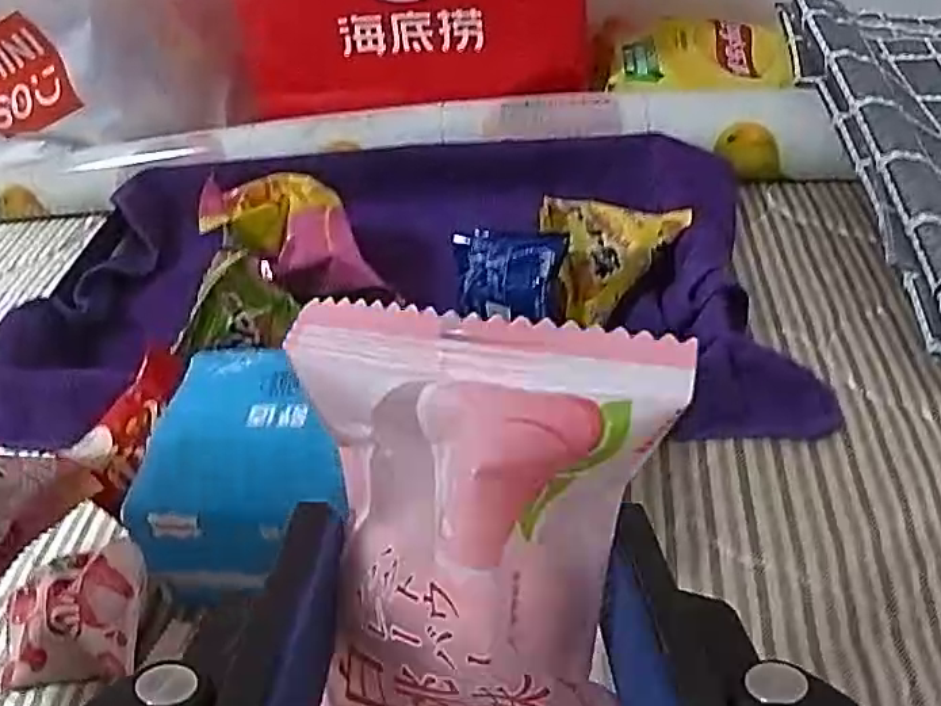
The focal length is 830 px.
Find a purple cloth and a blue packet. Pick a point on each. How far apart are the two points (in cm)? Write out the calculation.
Purple cloth: at (71, 348), depth ~ 40.1 cm
Blue packet: at (507, 270), depth ~ 36.0 cm
Gap across the image ~ 22.7 cm
Depth gap = 40.1 - 36.0 = 4.1 cm
Total distance = sqrt(gap across the image**2 + depth gap**2) = sqrt(22.7**2 + 4.1**2) = 23.1 cm
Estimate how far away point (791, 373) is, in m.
0.33
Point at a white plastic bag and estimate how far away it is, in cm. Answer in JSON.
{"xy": [41, 25], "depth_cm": 48.4}
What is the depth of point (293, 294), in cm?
39.8
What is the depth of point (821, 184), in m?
0.49
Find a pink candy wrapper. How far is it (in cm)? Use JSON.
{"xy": [77, 613], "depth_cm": 25.5}
